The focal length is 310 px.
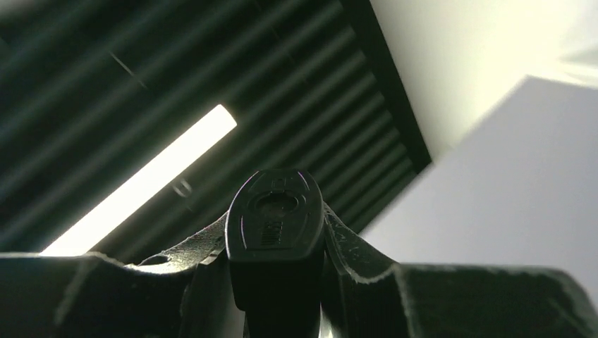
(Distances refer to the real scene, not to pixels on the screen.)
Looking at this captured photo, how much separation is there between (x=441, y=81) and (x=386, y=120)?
55.4cm

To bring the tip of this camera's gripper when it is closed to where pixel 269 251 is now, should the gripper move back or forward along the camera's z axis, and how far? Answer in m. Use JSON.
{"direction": "back", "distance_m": 0.066}

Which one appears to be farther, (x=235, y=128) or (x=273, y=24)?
(x=235, y=128)

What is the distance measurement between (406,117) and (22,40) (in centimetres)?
207.9

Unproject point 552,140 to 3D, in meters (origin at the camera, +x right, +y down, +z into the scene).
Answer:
(0.758, -0.091, 0.897)

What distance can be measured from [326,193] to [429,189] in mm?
1219

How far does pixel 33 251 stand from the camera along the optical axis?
1.626m

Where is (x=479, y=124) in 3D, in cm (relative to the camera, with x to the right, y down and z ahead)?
(65.2, -16.8, 108.8)

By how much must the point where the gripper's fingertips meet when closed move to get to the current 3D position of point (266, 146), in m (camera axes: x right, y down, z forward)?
(-0.188, -0.171, 1.737)

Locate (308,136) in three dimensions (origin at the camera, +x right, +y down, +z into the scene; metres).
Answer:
(0.066, -0.219, 1.964)

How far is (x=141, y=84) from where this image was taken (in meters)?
1.484

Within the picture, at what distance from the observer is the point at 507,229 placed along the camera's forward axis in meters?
0.823

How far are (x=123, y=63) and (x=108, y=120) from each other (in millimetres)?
292

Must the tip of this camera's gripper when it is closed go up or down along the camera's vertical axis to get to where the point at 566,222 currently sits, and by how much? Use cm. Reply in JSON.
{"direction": "down", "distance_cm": 11.3}

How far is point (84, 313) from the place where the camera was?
0.031 metres

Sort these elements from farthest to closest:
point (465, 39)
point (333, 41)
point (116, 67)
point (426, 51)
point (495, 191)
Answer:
point (333, 41)
point (426, 51)
point (116, 67)
point (465, 39)
point (495, 191)

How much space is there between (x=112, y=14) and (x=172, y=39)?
255mm

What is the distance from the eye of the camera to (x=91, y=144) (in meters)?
1.517

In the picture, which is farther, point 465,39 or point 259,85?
point 259,85

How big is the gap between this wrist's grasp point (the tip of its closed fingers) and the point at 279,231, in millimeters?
56

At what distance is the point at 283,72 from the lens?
67.81 inches

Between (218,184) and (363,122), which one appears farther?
(363,122)

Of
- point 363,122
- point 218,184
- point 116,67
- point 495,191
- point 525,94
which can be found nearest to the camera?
point 495,191

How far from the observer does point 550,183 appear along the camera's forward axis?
831mm

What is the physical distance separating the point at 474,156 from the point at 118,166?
1.662 meters

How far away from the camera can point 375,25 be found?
1703 millimetres

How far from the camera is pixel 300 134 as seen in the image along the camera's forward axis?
1933mm
